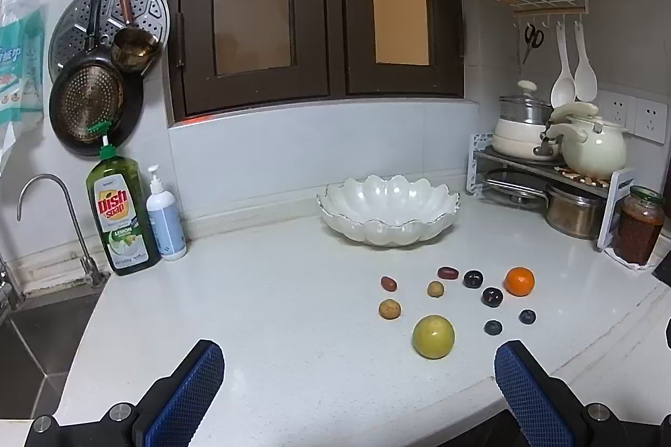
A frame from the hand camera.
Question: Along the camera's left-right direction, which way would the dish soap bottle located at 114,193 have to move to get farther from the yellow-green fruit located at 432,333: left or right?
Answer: left

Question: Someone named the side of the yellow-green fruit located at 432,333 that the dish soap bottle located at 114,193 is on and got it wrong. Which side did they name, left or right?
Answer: right

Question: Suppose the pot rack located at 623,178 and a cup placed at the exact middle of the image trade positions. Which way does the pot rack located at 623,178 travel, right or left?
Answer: left

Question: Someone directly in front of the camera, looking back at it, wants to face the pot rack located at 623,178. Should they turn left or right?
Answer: left

